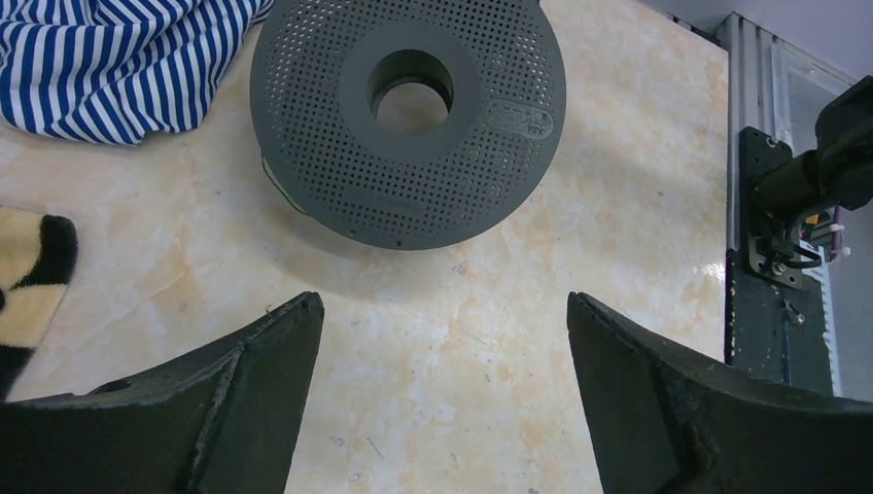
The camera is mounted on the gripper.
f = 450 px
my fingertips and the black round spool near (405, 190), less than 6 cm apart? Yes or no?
no
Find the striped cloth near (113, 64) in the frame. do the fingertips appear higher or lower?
lower
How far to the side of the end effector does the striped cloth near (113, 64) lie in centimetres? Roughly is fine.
left: 23 cm
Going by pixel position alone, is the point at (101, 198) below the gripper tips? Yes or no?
no
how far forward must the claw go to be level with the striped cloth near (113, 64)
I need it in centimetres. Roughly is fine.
21 cm
